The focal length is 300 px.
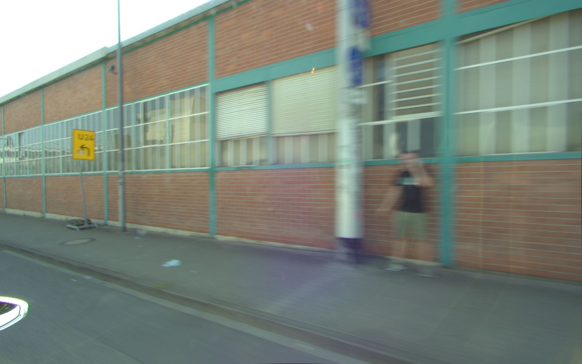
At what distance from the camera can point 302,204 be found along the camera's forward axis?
19.0 ft

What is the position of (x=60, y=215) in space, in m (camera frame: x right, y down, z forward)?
(-9.11, 1.07, 11.74)

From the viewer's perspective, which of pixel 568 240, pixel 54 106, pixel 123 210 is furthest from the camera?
pixel 54 106

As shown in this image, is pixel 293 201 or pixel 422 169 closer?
pixel 422 169

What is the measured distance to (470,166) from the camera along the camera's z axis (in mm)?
4269

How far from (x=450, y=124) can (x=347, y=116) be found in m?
1.51

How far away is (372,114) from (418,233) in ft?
7.24

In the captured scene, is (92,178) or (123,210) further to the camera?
(92,178)

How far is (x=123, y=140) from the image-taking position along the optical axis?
28.2ft

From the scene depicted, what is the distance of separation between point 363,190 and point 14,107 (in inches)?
699

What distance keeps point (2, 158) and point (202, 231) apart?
49.8 feet

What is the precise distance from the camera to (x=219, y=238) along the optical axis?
7007 mm

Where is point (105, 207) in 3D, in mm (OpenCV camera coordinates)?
(-6196, 642, 9900)

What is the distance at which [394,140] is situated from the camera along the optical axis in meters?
4.99

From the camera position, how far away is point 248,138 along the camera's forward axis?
6.62 metres

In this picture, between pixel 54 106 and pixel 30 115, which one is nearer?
pixel 54 106

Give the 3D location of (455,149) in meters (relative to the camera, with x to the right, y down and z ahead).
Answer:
(2.42, -0.53, 4.38)

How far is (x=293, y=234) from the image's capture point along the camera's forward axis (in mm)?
5903

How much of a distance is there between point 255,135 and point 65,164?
9.40 metres

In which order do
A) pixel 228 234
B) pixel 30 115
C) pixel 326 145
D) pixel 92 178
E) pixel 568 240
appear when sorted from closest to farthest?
1. pixel 568 240
2. pixel 326 145
3. pixel 228 234
4. pixel 92 178
5. pixel 30 115

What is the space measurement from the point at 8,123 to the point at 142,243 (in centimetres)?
1392

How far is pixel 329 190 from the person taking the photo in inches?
215

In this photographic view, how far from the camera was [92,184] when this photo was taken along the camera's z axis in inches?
402
